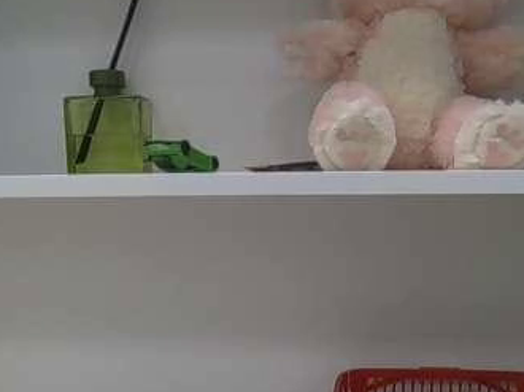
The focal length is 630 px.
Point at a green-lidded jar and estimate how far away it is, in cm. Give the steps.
Location: (115, 138)
Edge pixels: (66, 122), (151, 120)
Apparent size = √((151 - 66)² + (122 - 120)²) = 85 px
Real size ≈ 9.7 cm
Depth = focal length · real size / apparent size = 630 · 9.7 / 85 = 71.9 cm
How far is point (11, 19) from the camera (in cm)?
72.5
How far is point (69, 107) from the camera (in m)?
0.696
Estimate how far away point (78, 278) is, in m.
0.775
